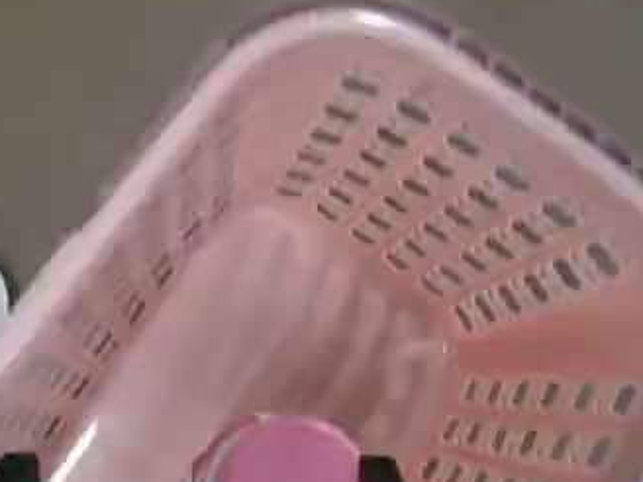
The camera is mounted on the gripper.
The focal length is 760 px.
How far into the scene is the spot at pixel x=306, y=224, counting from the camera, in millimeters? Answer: 406 millimeters
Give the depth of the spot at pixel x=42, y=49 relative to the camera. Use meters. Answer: 0.407 meters
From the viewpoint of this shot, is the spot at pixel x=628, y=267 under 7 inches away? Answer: nope
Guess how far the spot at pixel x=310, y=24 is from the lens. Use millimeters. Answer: 251 millimeters
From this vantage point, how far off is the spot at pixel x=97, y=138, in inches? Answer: 15.8 inches
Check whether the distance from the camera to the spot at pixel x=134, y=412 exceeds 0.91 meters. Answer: nope
